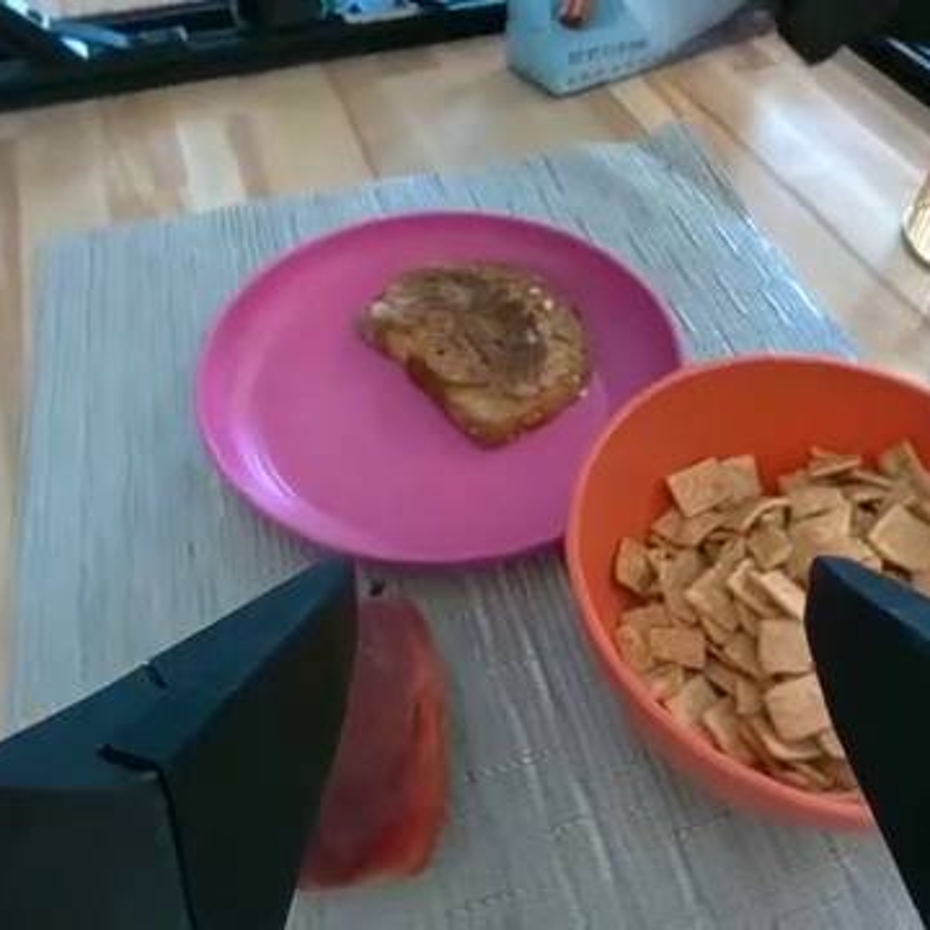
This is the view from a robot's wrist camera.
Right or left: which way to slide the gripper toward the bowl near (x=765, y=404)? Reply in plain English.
Easy: right.
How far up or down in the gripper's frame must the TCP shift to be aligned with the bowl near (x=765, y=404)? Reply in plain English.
It's 28 millimetres down.
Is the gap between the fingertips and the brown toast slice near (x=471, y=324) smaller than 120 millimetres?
no
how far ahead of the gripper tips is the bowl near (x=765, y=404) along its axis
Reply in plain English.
Around 183 millimetres forward.
